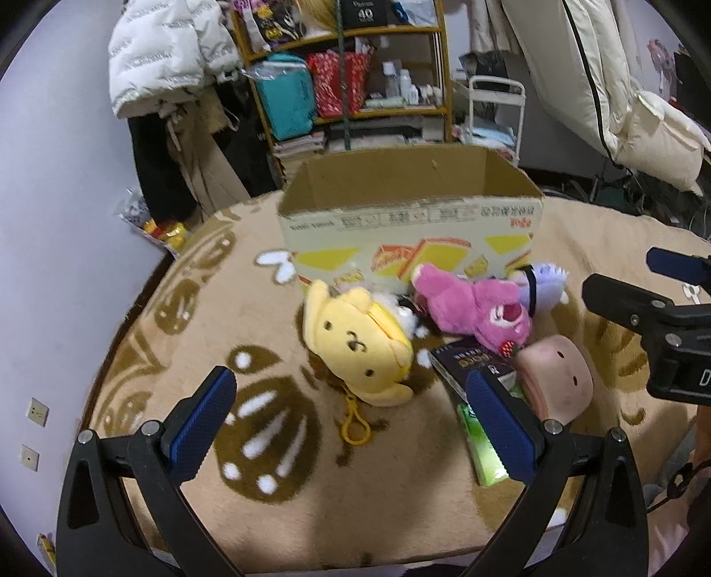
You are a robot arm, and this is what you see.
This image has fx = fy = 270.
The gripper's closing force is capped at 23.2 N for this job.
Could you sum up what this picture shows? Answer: A robot gripper's view of plush toys, a couple of small boxes and an open carton on a tan patterned cloth, with shelves and hanging coats behind.
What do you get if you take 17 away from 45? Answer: 28
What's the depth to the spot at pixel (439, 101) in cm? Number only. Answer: 79.8
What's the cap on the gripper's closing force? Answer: 23.2 N
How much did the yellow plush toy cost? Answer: The photo can't tell me its price.
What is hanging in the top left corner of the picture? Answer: A white puffy jacket
